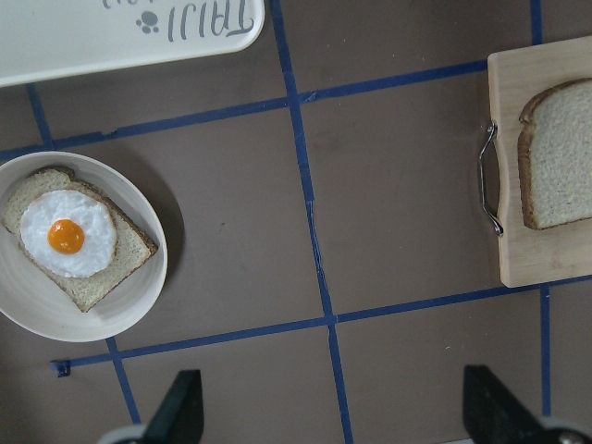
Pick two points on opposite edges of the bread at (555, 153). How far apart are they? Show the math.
True span ≈ 13.4 cm
Edge pixels: (555, 86), (555, 226)
Span in the image = 226 − 86 = 140 px
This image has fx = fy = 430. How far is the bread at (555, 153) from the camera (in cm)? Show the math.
Distance from the camera = focal length × true span / span in the image = 430 × 13.4 / 140 = 41.2 cm
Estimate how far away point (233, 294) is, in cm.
46.5
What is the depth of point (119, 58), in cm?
40.0
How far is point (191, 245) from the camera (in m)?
0.451
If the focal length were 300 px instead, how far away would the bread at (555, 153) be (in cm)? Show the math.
Distance from the camera = focal length × true span / span in the image = 300 × 13.4 / 140 = 28.7 cm
